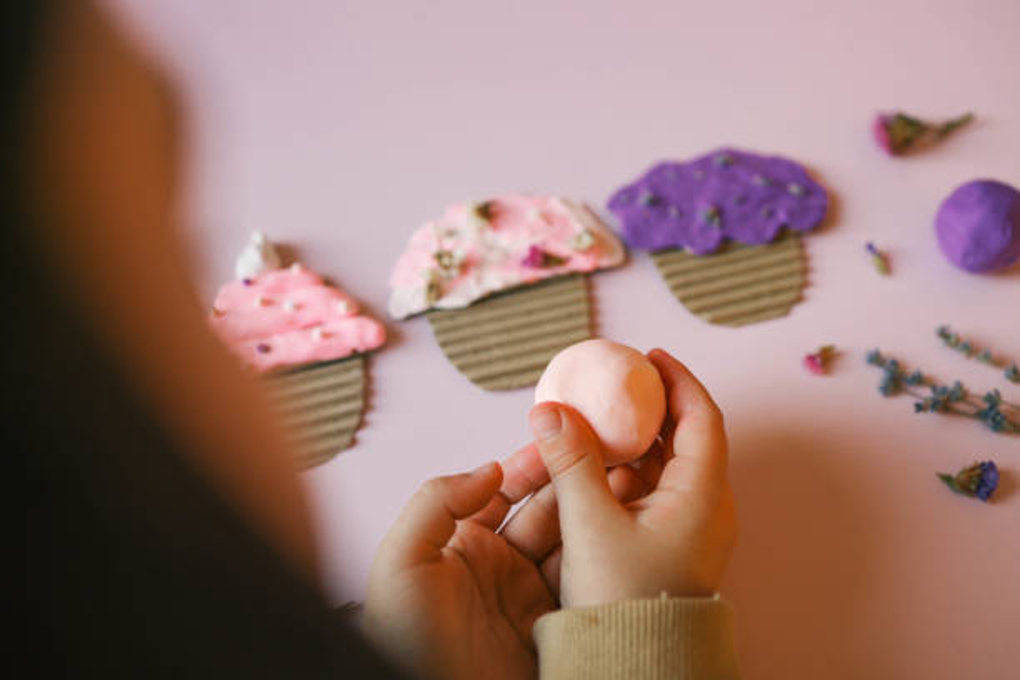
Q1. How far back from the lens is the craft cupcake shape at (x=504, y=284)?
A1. 0.311 m

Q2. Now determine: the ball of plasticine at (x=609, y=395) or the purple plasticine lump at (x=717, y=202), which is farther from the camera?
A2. the purple plasticine lump

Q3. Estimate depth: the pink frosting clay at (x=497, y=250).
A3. 0.319 m

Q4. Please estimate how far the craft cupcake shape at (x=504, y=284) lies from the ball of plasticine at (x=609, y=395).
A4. 0.086 m

